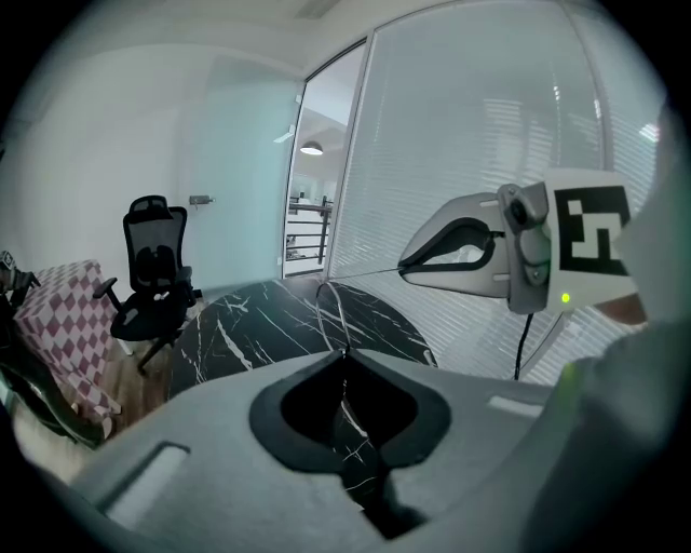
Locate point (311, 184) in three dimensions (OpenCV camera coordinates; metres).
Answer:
(-0.494, -1.364, 2.319)

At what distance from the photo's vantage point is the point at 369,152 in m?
0.71

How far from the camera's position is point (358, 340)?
0.50 m

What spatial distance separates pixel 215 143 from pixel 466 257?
1.90 m

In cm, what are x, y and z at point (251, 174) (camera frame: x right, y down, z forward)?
(-86.1, -90.9, 126.0)

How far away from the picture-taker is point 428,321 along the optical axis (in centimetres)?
62.8

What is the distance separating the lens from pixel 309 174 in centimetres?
224.0

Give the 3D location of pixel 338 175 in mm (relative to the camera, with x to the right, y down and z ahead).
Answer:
(-28, -574, 882)

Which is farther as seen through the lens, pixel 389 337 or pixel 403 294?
pixel 403 294

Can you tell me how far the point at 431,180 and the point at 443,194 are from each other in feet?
0.25

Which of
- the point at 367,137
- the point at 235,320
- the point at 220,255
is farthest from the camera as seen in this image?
the point at 220,255

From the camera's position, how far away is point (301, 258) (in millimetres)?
2324

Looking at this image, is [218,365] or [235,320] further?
[235,320]

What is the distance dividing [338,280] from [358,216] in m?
0.42

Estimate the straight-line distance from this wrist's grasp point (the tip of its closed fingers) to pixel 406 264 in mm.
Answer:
96

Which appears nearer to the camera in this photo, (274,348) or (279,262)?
(274,348)

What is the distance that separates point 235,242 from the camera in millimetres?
1434

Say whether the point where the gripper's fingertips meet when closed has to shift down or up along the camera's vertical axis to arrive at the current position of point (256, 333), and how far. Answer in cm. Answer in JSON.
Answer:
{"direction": "down", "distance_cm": 13.5}

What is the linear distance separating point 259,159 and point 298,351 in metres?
1.66

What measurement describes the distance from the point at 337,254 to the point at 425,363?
756 mm

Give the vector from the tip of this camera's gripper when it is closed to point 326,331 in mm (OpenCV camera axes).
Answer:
(-63, 144, 405)

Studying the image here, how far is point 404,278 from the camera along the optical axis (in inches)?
6.32

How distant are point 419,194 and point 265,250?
5.233 ft

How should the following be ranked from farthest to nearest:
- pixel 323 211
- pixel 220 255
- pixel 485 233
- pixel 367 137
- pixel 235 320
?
pixel 323 211 > pixel 220 255 > pixel 367 137 > pixel 235 320 > pixel 485 233

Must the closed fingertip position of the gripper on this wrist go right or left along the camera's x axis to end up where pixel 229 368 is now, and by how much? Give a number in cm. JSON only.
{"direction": "left", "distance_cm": 29.2}

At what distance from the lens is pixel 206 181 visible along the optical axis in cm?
104.1

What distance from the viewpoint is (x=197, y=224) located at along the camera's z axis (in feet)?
3.70
